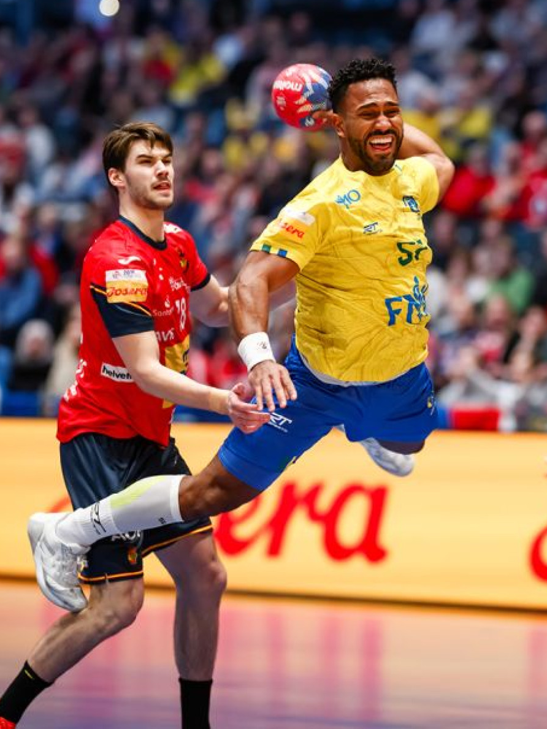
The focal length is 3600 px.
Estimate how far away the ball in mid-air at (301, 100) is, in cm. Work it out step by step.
Edges: (301, 63), (301, 129)
Physical size: about 29.0 cm
Size in the image = 129 - 63 = 66 px
Depth = focal length * physical size / size in the image = 3600 * 29.0 / 66 = 1581.8 cm
